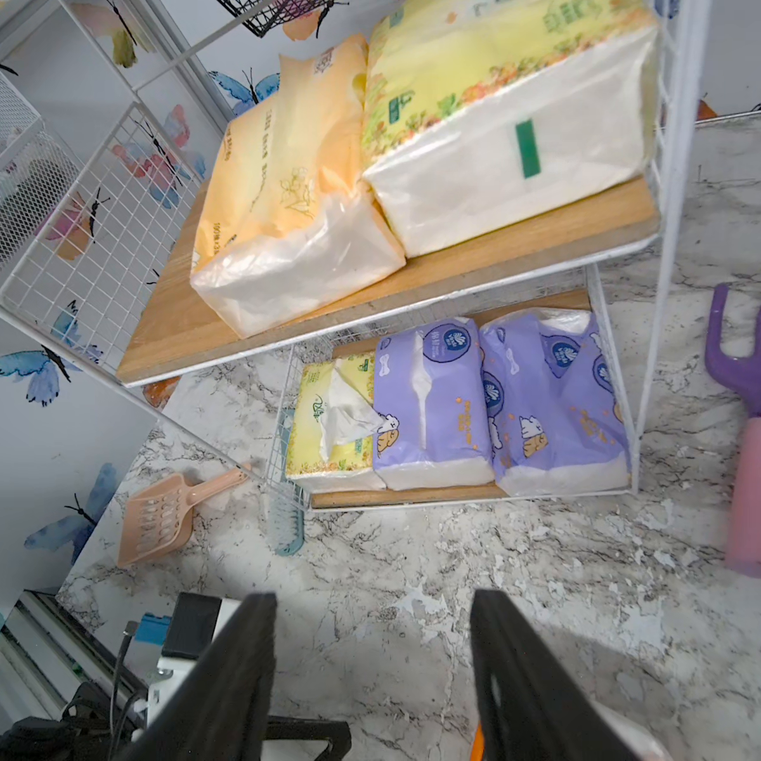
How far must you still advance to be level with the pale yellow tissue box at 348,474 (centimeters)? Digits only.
24.4
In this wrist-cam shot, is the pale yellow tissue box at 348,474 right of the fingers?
no
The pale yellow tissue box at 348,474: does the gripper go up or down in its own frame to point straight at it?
down
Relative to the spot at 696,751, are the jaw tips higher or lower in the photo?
higher
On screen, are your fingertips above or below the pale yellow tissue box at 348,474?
below
